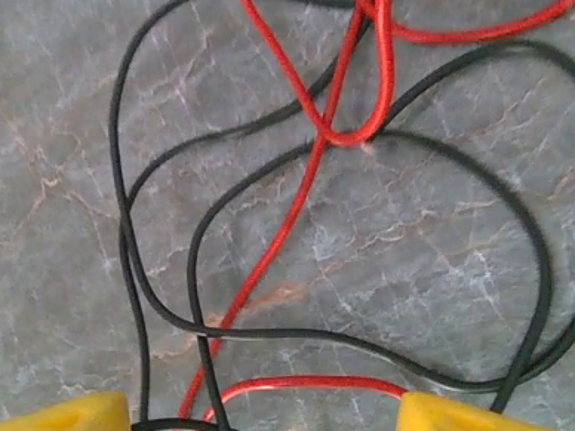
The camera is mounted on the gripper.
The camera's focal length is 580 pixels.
### How far does the camera sit from the spot at (46, 209) (centimeters)?
25.5 cm.

### Kindly provide the distance between the spot at (488, 301) and the spot at (483, 365). Use centimeters.
1.8 cm.

### Find the depth of the spot at (165, 283). Use centimeters.
22.0 cm.

### What's the depth to the spot at (483, 365) (centimeters)?
16.1 cm.

